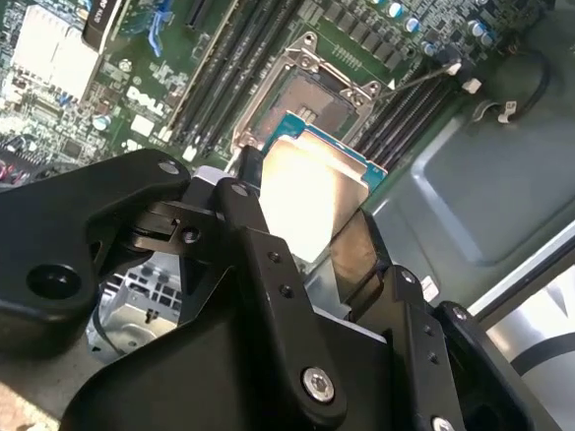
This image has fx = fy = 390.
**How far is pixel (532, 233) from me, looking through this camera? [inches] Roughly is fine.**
Approx. 7 in

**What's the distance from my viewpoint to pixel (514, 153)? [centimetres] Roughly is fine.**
Approx. 22 cm

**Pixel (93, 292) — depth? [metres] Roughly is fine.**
Approx. 0.06 m

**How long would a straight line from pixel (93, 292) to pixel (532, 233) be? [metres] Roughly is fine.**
Approx. 0.18 m

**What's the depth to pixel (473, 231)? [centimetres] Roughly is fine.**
Approx. 22 cm

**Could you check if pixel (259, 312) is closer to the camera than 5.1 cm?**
No

